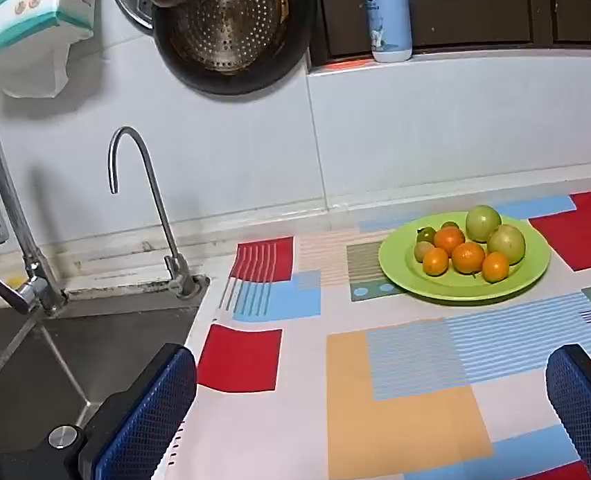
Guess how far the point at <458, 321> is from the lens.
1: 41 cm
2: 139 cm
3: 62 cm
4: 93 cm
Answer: 1: 41 cm
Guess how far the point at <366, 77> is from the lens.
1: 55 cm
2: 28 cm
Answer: 1: 55 cm
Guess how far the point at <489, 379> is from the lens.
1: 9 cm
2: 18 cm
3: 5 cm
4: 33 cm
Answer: 4: 33 cm
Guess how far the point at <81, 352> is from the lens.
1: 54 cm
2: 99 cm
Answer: 1: 54 cm
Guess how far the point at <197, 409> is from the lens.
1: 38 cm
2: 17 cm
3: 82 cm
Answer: 1: 38 cm
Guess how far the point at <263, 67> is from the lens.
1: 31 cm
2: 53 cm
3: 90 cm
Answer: 2: 53 cm
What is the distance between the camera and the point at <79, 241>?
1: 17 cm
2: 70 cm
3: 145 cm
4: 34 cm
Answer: 2: 70 cm
